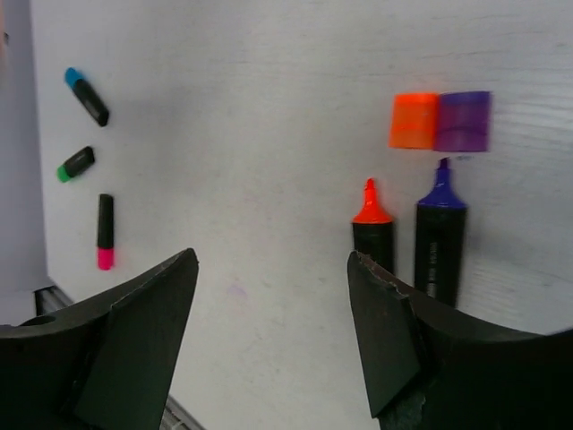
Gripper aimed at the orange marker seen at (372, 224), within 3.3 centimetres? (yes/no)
no
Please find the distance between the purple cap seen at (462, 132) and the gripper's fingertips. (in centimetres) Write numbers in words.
twelve centimetres
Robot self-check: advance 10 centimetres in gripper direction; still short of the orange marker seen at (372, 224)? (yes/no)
no
